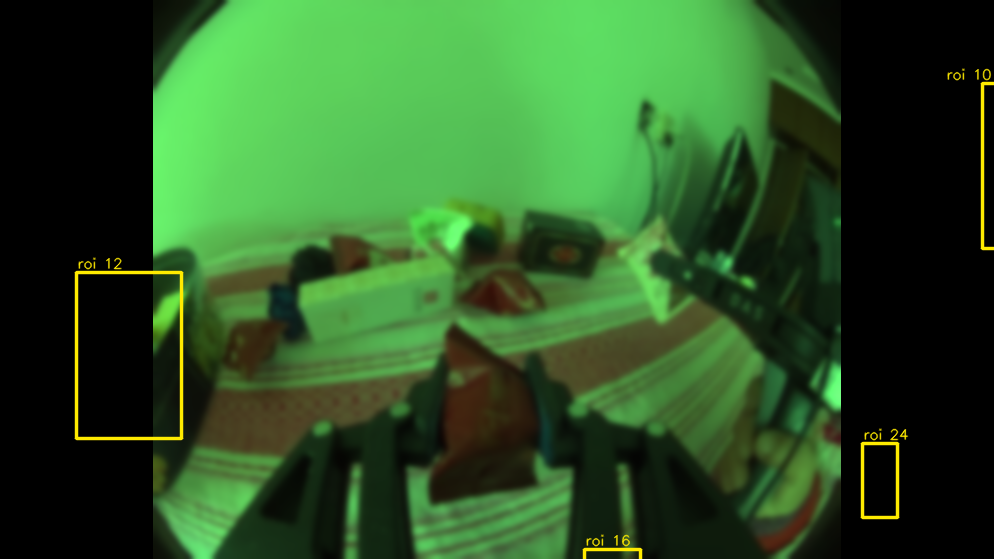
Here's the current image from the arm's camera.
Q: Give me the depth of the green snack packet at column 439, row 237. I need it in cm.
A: 21.1 cm.
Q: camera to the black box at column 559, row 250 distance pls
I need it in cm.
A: 27.6 cm.
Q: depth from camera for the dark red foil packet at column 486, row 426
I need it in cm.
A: 7.5 cm.
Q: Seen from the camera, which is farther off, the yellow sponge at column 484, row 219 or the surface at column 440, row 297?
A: The yellow sponge at column 484, row 219.
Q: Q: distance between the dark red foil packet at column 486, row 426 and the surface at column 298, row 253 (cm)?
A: 19.6 cm.
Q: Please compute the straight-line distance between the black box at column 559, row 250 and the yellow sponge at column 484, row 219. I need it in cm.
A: 8.7 cm.
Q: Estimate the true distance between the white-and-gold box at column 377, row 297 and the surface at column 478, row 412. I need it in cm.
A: 13.0 cm.
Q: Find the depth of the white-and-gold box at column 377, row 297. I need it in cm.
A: 17.7 cm.
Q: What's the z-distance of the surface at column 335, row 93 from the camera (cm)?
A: 20.2 cm.
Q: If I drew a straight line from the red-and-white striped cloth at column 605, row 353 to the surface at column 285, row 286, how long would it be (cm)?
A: 27.3 cm.
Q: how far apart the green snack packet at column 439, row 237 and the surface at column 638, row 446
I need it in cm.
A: 19.7 cm.
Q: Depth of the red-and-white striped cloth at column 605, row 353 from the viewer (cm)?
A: 21.0 cm.
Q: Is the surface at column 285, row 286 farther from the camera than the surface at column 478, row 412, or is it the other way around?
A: The surface at column 285, row 286.
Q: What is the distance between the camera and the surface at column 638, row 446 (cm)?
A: 6.3 cm.
